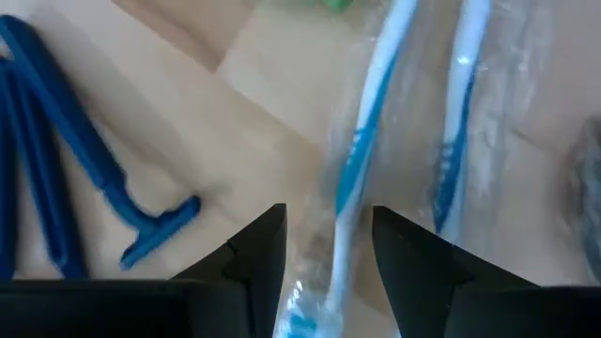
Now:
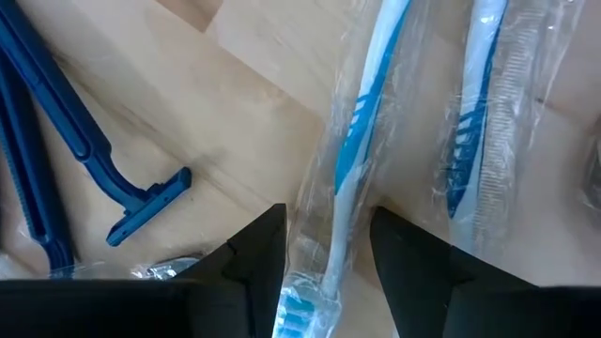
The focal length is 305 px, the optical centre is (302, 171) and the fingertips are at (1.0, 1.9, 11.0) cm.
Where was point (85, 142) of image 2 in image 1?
[104, 172]
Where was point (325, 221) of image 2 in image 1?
[327, 243]
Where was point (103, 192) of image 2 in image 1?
[119, 219]
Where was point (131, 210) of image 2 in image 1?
[144, 235]
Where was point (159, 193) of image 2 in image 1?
[170, 219]
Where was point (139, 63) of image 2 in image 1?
[155, 99]
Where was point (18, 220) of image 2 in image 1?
[36, 244]
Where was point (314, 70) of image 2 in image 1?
[313, 108]
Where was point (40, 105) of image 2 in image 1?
[62, 138]
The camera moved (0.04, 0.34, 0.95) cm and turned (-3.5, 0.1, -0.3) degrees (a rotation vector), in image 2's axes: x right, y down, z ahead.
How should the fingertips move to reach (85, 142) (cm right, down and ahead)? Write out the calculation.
Same point in image 1: (104, 172)
Lens distortion: small
With the camera's turn undone = (104, 172) rotated by (3.5, -0.1, 0.3) degrees = (103, 152)
Parallax in x = 103 - 85 = 18 px
Pixels from centre = 103 - 302 = -199 px
Depth = (focal length * move right - pixels from centre * move ahead) / parallax = (305 * 0.04 - (-199) * 0.95) / 18 = (12.2 - (-189.05)) / 18 = 201.25 / 18 = 11.2 cm
Right of the camera = (x - centre x) * depth / focal length = (85 - 302) * 11.2 / 305 = -8.0 cm
Down from the camera = (y - centre y) * depth / focal length = (142 - 171) * 11.2 / 305 = -1.1 cm
From the fingertips = (right, down, depth) - fingertips = (-8.0, -1.1, 11.2) - (1.0, 1.9, 11.0) = (-9.0, -3.0, 0.2) cm
Would the fingertips close on that exact spot? no
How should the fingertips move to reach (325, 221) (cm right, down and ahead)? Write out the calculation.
Same point in image 1: (327, 243)
Lens distortion: small
With the camera's turn undone = (327, 243) rotated by (3.5, -0.1, 0.3) degrees = (326, 224)
Parallax in y = 224 - 221 = 3 px, too small to triangulate
Depth by eye ≈ 10.9 cm
Right of the camera = (x - centre x) * depth / focal length = (325 - 302) * 10.9 / 305 = 0.8 cm
Down from the camera = (y - centre y) * depth / focal length = (221 - 171) * 10.9 / 305 = 1.8 cm
From the fingertips = (right, down, depth) - fingertips = (0.8, 1.8, 10.9) - (1.0, 1.9, 11.0) = (-0.2, -0.1, -0.1) cm
Would the fingertips close on that exact spot? yes
